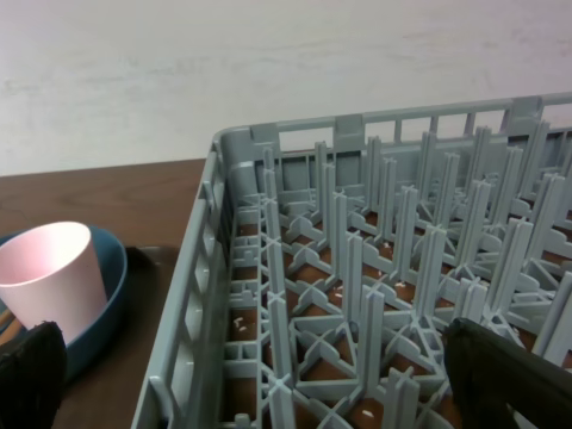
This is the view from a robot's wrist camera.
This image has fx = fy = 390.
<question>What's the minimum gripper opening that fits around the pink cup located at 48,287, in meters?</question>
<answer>0.071 m</answer>
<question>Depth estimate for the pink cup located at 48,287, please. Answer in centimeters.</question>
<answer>Depth: 26.0 cm.</answer>
